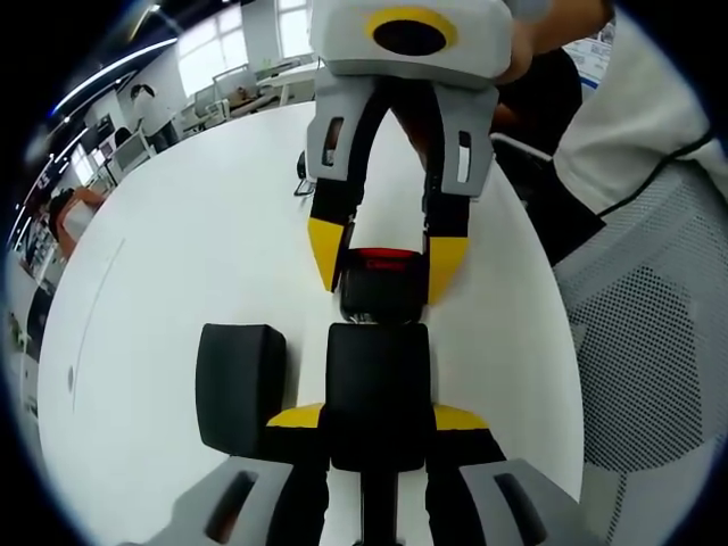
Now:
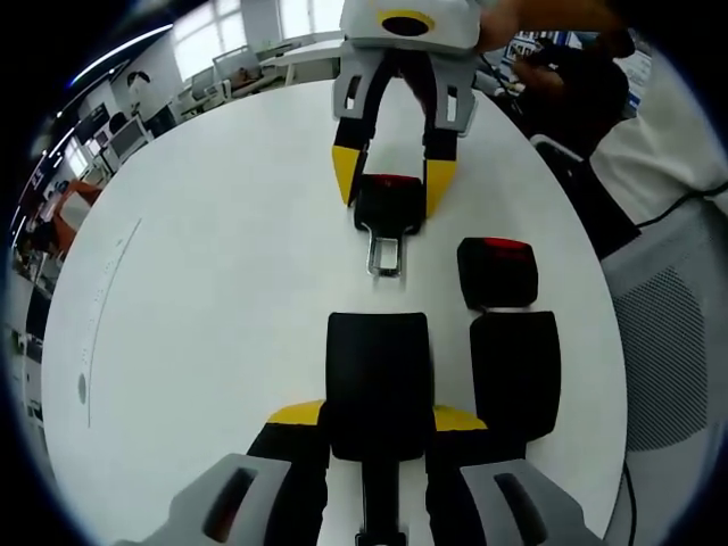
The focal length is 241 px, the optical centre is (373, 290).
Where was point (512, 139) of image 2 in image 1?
hidden
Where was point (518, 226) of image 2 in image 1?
hidden
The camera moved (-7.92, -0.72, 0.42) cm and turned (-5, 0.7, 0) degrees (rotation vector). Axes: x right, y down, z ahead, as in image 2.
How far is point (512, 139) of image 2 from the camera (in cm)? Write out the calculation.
Same point in image 1: hidden, so can't triangulate
Depth by eye ≈ 25.6 cm
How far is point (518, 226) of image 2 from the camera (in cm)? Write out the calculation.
Same point in image 1: hidden, so can't triangulate
Depth by eye ≈ 17.7 cm
